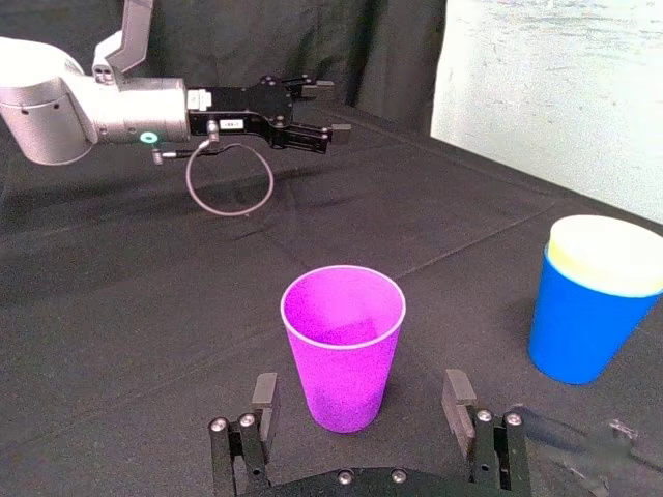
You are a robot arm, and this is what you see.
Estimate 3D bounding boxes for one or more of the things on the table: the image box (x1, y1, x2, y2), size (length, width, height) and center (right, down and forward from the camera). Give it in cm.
1. purple plastic cup: [281, 265, 406, 433]; [6.3, 6.2, 8.4]; [0.8, 6.1, 22.8] cm

